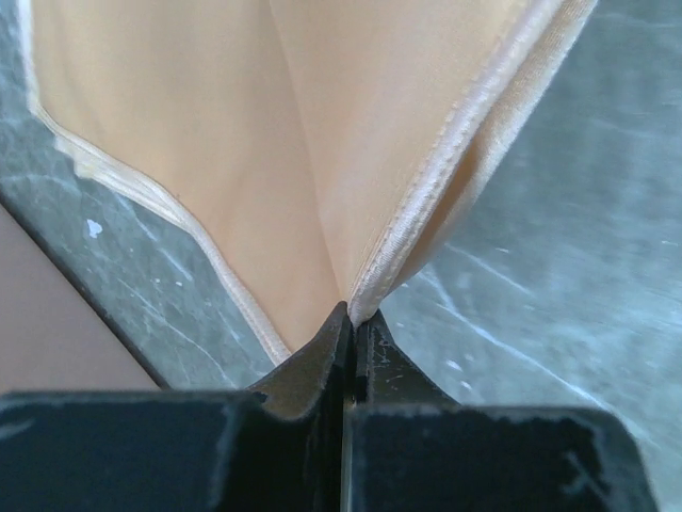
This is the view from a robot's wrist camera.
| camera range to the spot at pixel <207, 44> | 8 in |
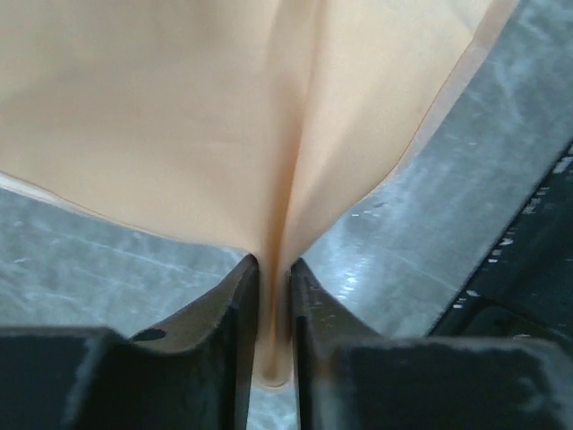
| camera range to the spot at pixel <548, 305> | 10 in |
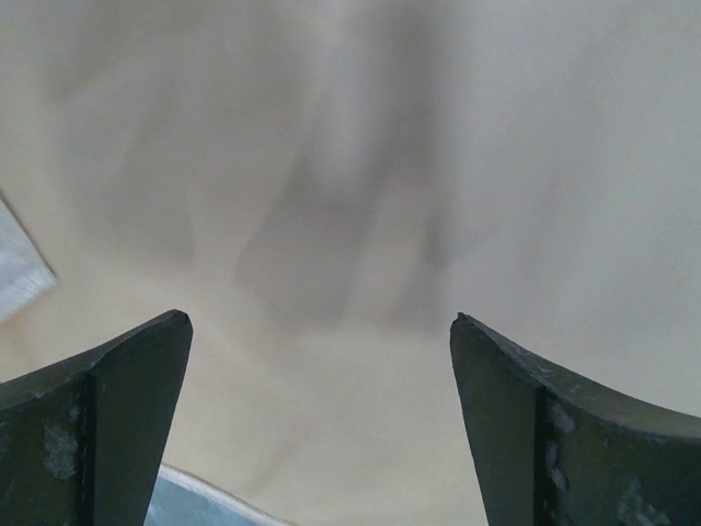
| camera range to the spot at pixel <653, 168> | 6 in |
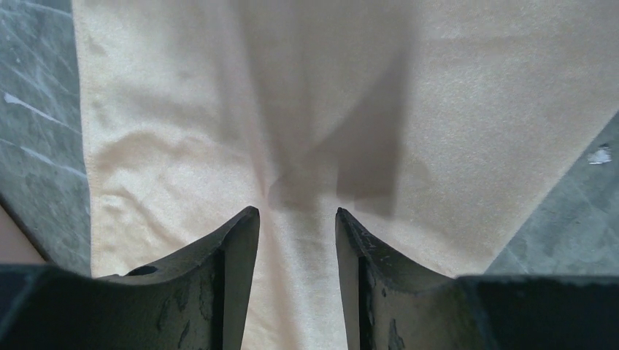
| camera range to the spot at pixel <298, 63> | 5 in |
